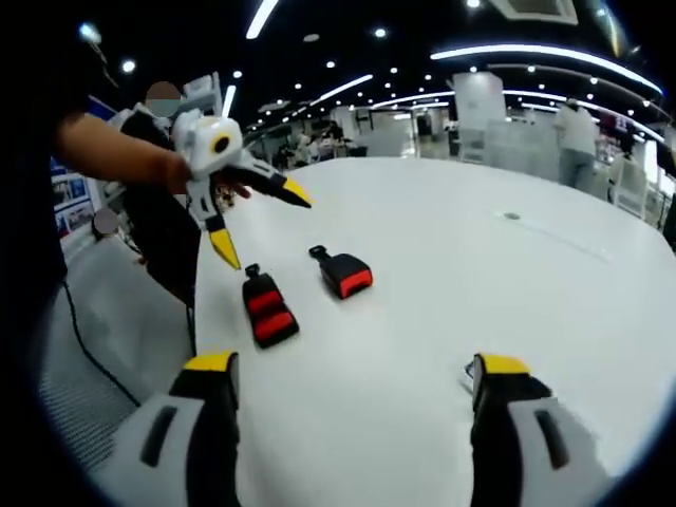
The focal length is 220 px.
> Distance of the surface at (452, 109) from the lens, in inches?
162.0 in
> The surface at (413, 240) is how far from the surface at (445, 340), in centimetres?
21.3 cm
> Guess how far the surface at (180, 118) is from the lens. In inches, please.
6.8 in
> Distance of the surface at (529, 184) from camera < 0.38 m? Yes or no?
no
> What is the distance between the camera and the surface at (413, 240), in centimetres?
37.3 cm
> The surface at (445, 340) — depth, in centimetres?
19.4 cm
